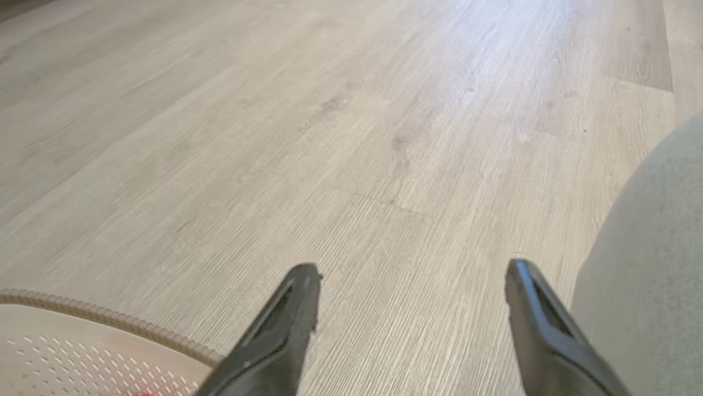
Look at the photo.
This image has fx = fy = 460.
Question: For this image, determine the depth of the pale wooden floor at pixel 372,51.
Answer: 1.069 metres

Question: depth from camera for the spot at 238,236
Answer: 0.652 metres

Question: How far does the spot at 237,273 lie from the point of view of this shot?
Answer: 0.607 metres

